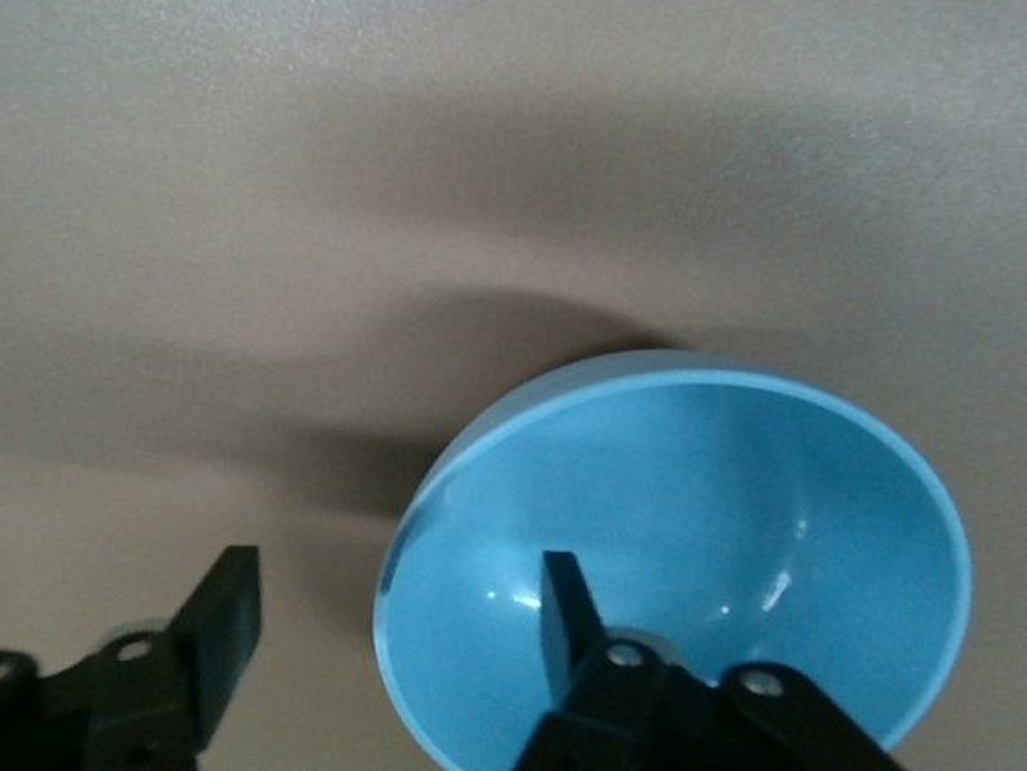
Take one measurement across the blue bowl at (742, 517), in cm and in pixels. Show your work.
Physical size ≈ 12.8 cm
Edges: (383, 571), (964, 538)
Size in pixels = √((964 - 383)² + (571 - 538)²) = 582 px
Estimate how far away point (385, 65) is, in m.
0.174
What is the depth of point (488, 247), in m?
0.189
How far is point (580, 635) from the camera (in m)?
0.122
